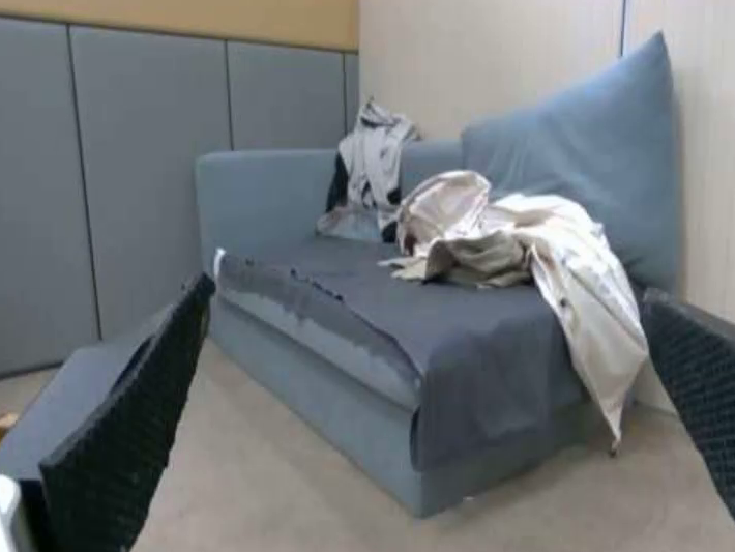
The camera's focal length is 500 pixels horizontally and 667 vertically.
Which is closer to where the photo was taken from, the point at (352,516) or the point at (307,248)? The point at (352,516).
